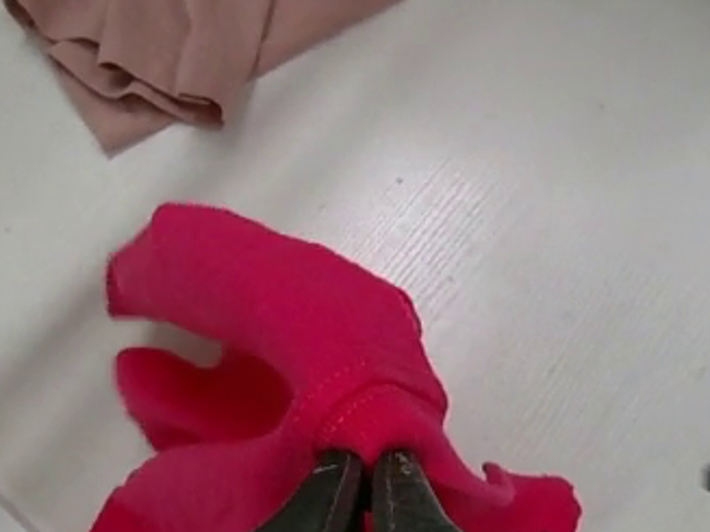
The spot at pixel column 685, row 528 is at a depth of 16.1 in.
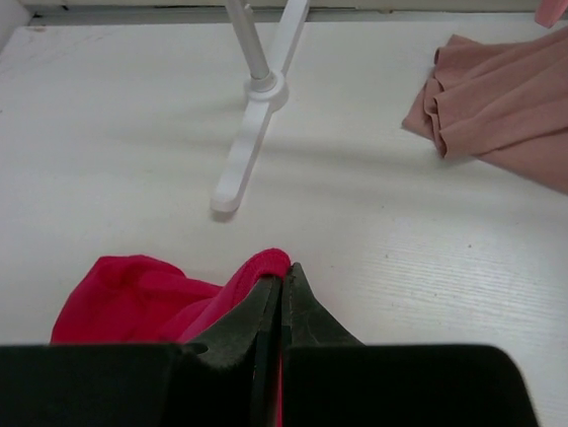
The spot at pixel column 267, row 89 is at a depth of 20.7 in.
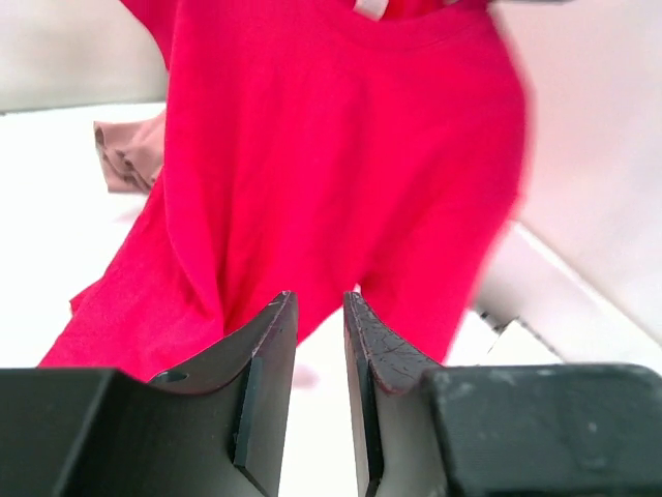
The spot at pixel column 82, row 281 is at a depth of 18.1 in.
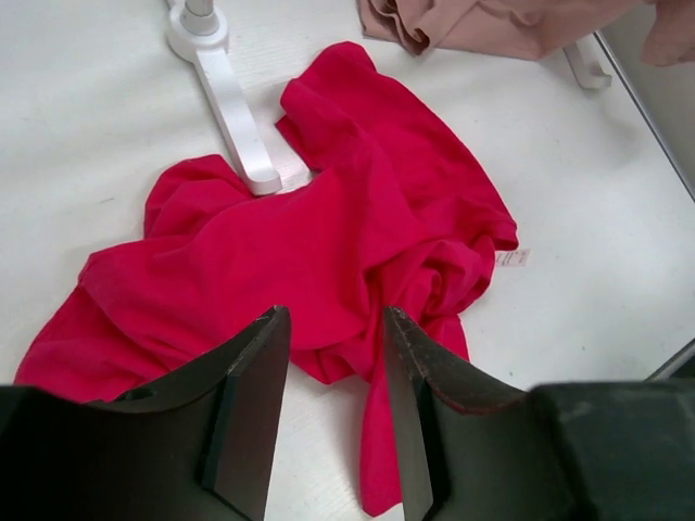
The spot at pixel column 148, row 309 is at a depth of 12.2 in.
